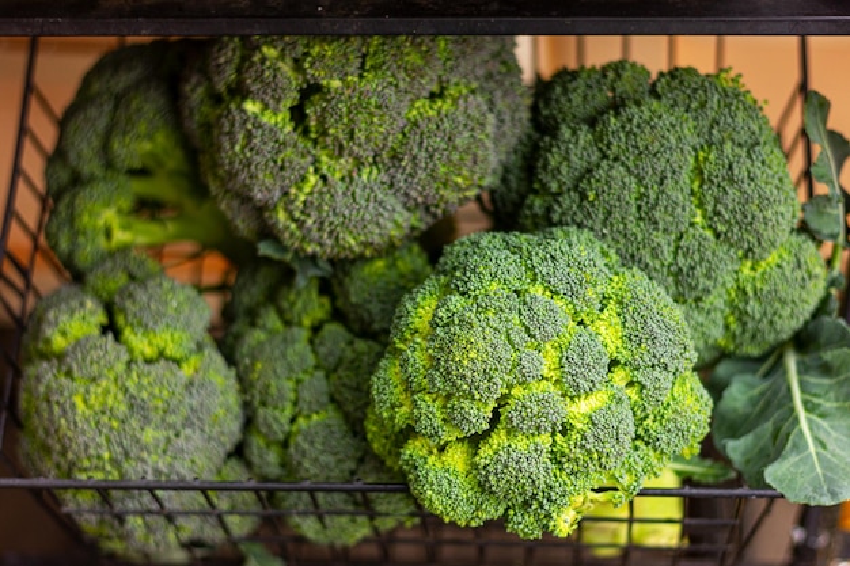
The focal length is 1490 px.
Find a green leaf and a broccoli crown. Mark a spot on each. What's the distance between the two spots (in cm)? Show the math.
Green leaf: pixel (295, 261), depth ≈ 71.0 cm
Broccoli crown: pixel (352, 133), depth ≈ 66.9 cm
Offset across the image ≈ 6.4 cm
Depth offset = 71.0 − 66.9 = 4.1 cm
Distance = √(offset across the image² + depth offset²) = √(6.4² + 4.1²) = 7.6 cm
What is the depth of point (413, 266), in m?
0.711
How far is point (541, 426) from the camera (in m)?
0.627
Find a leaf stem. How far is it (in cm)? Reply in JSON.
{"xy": [799, 405], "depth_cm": 69.0}
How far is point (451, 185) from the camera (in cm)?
68.6
